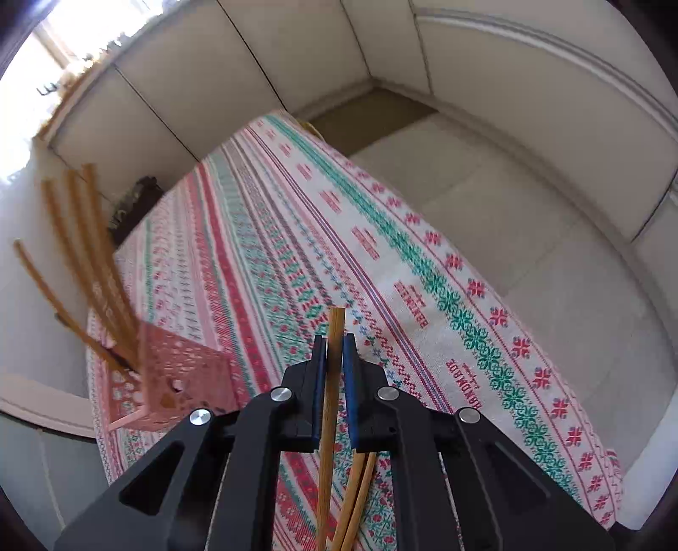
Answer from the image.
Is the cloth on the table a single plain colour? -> No, it's patterned in several colours.
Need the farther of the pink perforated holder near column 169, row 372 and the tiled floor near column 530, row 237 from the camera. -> The tiled floor
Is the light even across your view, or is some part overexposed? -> The light is uneven, with the upper left corner washed out by brightness.
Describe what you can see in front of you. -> My black gripper is over a table covered with a white cloth that has red, pink, green and purple patterned bands. A pink perforated holder with several wooden sticks stands on the left, and there are more wooden sticks at the gripper. Beyond the table are a pale tiled floor and light-coloured panels.
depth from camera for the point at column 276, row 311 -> 240 mm
